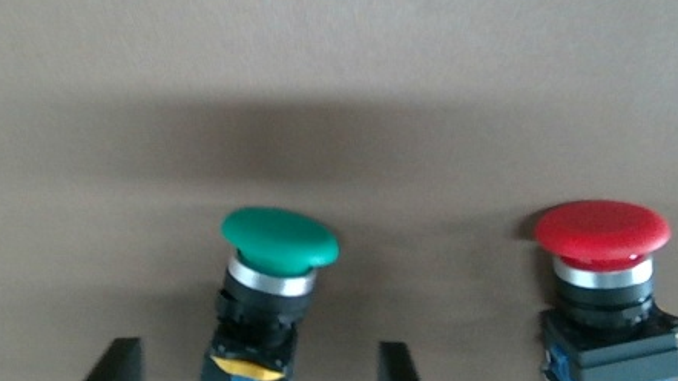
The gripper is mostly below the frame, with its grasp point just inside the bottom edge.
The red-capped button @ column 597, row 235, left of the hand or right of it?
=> right
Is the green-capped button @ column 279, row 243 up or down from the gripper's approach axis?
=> up
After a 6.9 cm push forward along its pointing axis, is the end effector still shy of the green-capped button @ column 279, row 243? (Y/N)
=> N
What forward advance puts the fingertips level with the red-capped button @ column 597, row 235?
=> approx. 24 mm
